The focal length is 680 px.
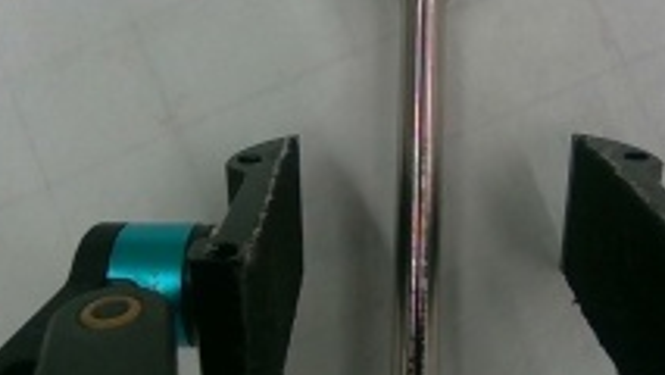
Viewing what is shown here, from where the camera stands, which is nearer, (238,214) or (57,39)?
(238,214)

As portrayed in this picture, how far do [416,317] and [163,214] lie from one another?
0.047 meters

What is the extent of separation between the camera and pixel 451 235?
0.108 meters

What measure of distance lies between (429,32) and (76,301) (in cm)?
6.2

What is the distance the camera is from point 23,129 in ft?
0.378

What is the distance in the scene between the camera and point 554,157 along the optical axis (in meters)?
0.106

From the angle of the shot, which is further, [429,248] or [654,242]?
[429,248]

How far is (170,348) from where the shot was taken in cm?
6.3

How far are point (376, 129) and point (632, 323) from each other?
5.0cm

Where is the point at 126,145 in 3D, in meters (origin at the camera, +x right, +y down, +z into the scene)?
(-0.034, -0.007, 0.113)

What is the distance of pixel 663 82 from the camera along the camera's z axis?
0.344ft

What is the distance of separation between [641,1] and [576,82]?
0.017 m

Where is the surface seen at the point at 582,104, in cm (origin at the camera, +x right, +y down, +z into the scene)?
(4.0, -1.3, 10.6)

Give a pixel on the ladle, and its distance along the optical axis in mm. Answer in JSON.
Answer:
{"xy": [419, 179], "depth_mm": 91}

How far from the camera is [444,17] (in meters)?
0.107

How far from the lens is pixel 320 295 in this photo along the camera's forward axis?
109 mm

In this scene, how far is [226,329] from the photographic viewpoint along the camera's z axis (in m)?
0.069

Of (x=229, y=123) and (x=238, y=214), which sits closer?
(x=238, y=214)
